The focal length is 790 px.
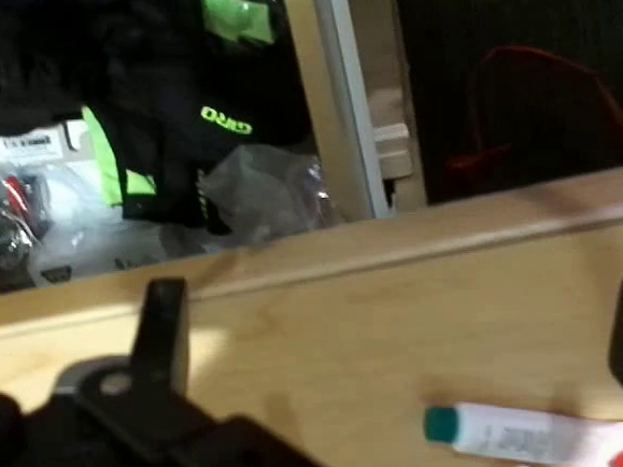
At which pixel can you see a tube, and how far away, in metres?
(533, 434), 0.264 metres

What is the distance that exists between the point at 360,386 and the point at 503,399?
4.7 centimetres

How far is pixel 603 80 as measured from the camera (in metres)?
1.00

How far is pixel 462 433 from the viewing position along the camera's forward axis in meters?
0.26

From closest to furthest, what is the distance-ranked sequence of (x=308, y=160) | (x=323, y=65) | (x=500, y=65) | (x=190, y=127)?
(x=323, y=65), (x=308, y=160), (x=190, y=127), (x=500, y=65)

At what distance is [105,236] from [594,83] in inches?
29.22

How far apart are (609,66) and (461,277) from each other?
0.85 metres

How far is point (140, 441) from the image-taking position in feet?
0.33

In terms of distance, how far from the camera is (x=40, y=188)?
45.8 cm

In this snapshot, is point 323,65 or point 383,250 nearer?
point 383,250

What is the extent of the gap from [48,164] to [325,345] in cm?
26.3

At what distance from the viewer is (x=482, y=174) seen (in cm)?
106.8

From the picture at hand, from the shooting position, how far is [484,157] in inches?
41.09

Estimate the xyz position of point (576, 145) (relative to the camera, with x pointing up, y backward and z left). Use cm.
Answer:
(11.3, -104.4, -33.9)

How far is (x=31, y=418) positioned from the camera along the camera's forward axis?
4.41 inches

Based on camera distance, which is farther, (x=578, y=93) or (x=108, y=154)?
(x=578, y=93)

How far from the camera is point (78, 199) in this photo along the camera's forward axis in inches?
18.06

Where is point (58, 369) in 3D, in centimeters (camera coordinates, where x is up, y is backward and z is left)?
(-4.7, -26.8, 8.8)
